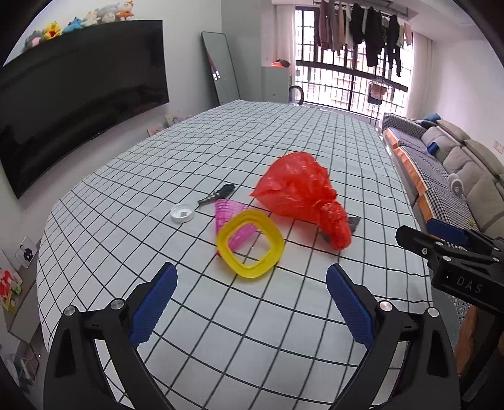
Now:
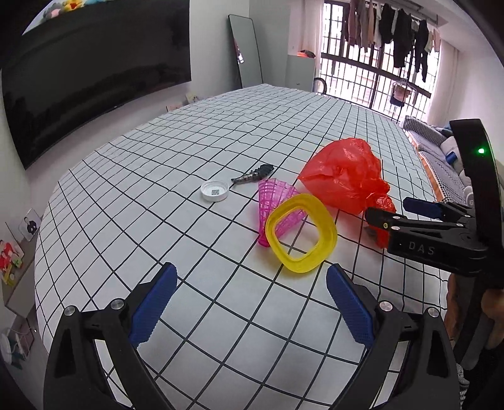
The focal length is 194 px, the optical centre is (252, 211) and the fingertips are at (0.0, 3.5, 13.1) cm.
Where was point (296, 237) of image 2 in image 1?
[251, 247]
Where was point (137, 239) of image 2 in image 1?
[121, 259]
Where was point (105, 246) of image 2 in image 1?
[96, 266]
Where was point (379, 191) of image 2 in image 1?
[325, 198]
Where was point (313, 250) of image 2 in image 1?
[265, 258]
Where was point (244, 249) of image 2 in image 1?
[206, 261]
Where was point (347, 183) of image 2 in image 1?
[294, 195]
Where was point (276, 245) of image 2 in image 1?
[230, 256]
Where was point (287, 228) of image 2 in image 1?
[241, 240]
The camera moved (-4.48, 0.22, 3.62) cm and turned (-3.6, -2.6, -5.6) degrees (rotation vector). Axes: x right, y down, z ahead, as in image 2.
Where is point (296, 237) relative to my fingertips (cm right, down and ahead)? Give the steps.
Same point in image 1: (251, 247)
Lens distortion: small
Corrected for the turn = (251, 247) rotated by (3.6, 2.6, 5.6) degrees = (257, 235)
Shift in x = 257 - 296 = -39 px
Pixels from centre = 257 - 252 = 5 px
Depth = (focal length * move right - pixels from centre * move ahead) / shift = (194 * (-4.48) - 5 * 3.62) / (-39) = (-869.12 - 18.1) / (-39) = -887.22 / (-39) = 22.7 cm
Right of the camera ≈ 5.3 cm
Down from the camera ≈ 3.1 cm
From the fingertips = (right, down, depth) - fingertips = (5.3, 3.1, 22.7) - (0.0, 3.5, 13.1) = (5.3, -0.4, 9.6) cm
If I closed now, would that point be between the fingertips? no
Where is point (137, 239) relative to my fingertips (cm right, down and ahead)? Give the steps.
Same point in image 1: (121, 259)
Lens distortion: too large to triangulate
Depth by eye ≈ 20.8 cm
Right of the camera ≈ -14.3 cm
Down from the camera ≈ 3.6 cm
From the fingertips = (right, down, depth) - fingertips = (-14.3, 3.6, 20.8) - (0.0, 3.5, 13.1) = (-14.3, 0.1, 7.7) cm
If I closed now, would that point be between the fingertips? no
